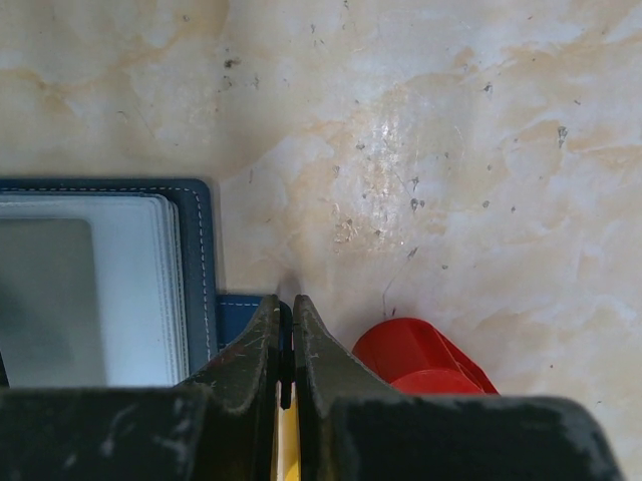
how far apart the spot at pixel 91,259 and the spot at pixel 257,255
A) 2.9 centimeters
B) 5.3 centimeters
B)
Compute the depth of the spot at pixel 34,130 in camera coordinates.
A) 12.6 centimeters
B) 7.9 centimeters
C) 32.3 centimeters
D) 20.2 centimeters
A)
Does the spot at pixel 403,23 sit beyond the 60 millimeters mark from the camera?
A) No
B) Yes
B)
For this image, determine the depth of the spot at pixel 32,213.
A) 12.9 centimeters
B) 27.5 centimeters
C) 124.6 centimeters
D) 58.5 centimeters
A)
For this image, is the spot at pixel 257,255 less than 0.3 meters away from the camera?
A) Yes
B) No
A)
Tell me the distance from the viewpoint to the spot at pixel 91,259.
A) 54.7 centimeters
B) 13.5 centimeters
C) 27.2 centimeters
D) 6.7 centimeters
B)
